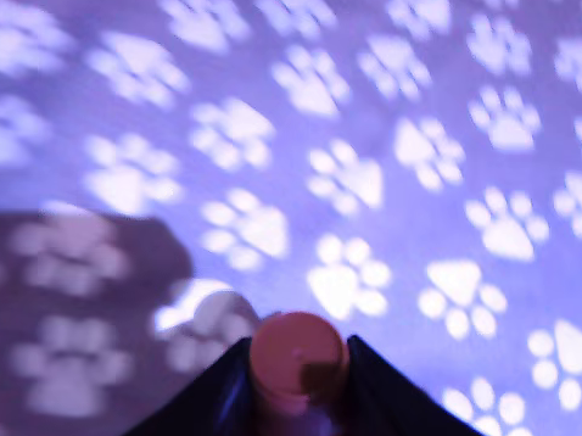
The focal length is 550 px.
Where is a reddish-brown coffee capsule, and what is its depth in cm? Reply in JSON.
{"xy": [300, 358], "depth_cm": 10.5}
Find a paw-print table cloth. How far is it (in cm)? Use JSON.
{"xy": [389, 135], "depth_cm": 23.1}
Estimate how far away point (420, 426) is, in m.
0.09
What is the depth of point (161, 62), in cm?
22.3
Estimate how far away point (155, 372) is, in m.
0.18
